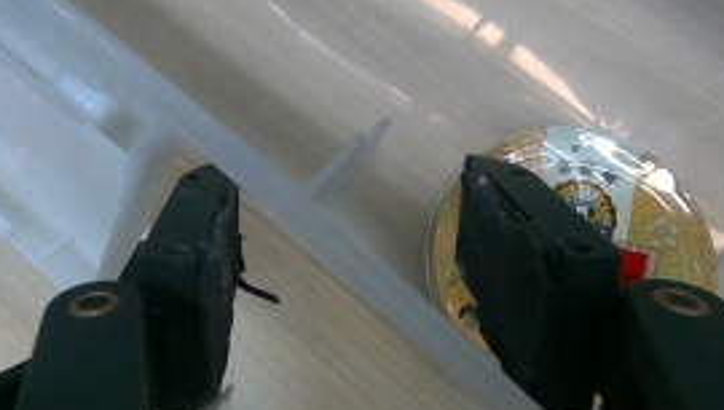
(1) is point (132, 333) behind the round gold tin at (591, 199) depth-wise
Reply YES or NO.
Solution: NO
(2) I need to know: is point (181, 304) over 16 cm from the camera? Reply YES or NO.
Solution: NO
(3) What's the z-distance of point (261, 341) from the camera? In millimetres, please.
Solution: approx. 170 mm
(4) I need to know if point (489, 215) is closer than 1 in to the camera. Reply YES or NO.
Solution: NO
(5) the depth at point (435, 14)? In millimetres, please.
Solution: approx. 189 mm
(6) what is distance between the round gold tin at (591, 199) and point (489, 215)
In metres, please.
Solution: approx. 0.071 m
